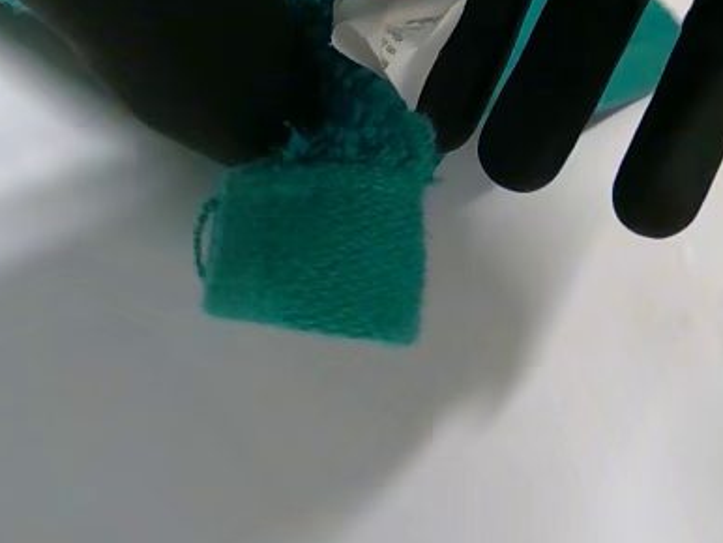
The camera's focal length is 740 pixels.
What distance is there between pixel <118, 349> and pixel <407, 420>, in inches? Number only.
2.2
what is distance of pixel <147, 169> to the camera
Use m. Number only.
0.147
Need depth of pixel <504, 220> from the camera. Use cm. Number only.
20.1
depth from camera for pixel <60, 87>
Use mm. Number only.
148
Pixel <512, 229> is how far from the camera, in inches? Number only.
7.9
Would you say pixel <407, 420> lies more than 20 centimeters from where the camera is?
no
